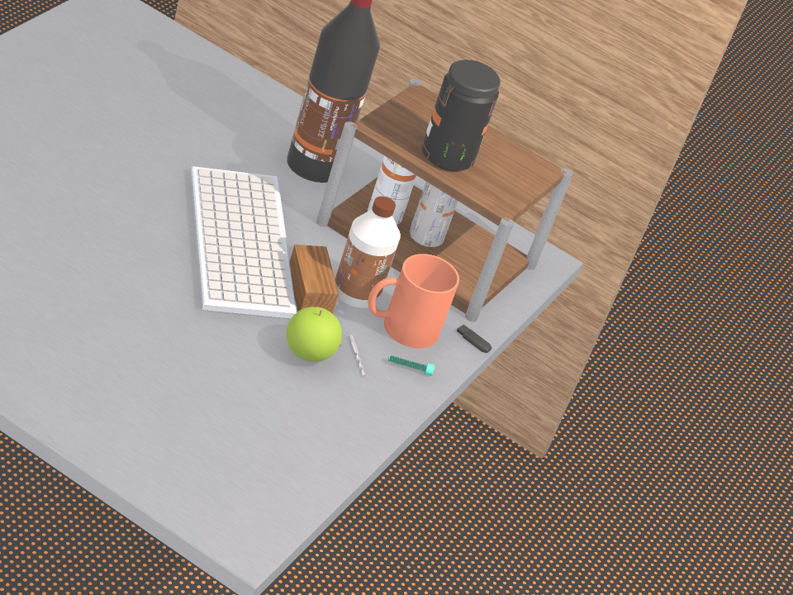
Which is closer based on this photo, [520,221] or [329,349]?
[329,349]

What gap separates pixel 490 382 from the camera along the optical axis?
332.0 centimetres

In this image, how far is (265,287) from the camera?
250.6 centimetres

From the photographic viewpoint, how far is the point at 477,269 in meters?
2.66

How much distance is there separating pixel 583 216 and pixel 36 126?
0.93m

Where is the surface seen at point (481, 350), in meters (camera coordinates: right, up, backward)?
(0.118, -0.075, -2.545)

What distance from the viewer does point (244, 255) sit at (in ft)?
8.37

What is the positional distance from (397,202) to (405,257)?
0.266 feet

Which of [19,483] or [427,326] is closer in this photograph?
[427,326]

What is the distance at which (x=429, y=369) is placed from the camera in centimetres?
247.3

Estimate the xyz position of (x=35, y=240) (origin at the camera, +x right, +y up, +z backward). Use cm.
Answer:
(-49.4, 7.8, -248.5)

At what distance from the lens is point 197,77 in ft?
9.42

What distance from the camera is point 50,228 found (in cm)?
251.1

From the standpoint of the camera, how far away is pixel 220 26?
3.27 metres

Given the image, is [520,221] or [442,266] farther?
[520,221]

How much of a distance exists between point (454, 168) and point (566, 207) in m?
0.56

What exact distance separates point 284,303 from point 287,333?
0.08 meters
